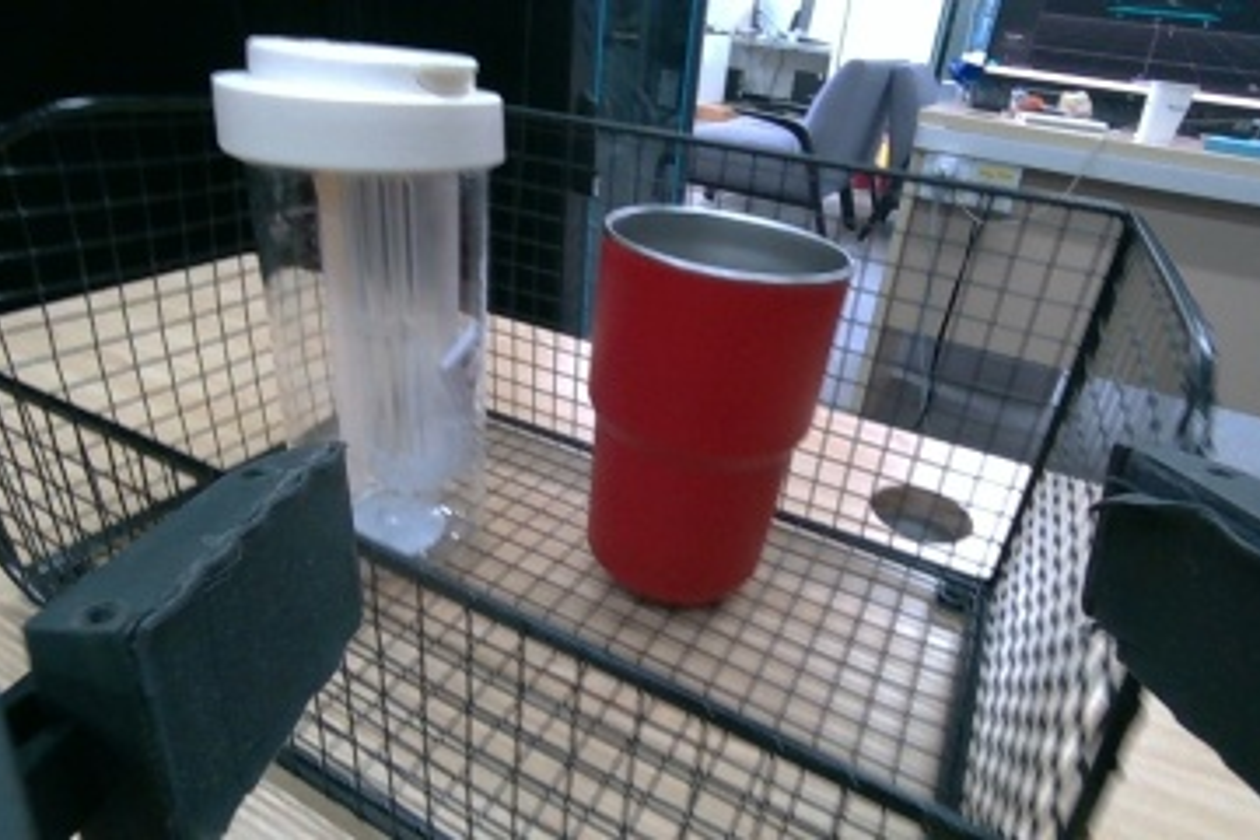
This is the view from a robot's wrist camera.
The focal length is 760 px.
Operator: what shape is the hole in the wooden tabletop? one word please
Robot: round
Operator: Judging by the image, how wide do you think the cup at (712, 404) is? Answer in a sentence.
Robot: That'd be about 7.5cm.
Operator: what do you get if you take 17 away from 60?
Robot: taking 17 away from 60 leaves 43.
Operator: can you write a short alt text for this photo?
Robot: a red tumbler and a clear container with a white lid standing in a black wire basket.
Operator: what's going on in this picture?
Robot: two dark gripper fingers are positioned around a black wire basket on a wooden table, with drinkware inside it and an office chair and desk in the background.
